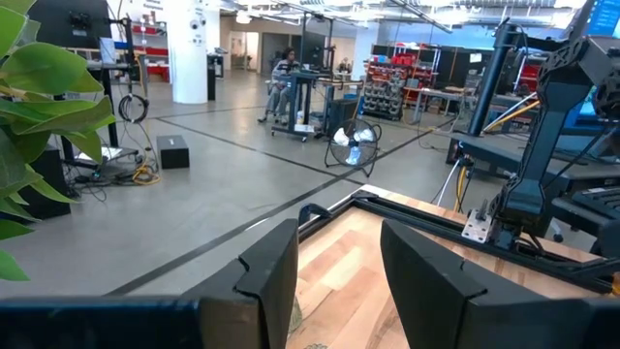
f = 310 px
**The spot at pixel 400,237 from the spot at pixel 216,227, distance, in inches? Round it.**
101 in.

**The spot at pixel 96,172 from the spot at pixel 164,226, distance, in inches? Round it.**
56 in.

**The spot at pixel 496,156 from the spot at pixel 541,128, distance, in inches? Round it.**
24 in.

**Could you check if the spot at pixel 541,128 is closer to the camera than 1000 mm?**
Yep.

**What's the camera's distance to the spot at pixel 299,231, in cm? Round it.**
72 cm.

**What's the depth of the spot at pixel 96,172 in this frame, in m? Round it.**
3.25 m.

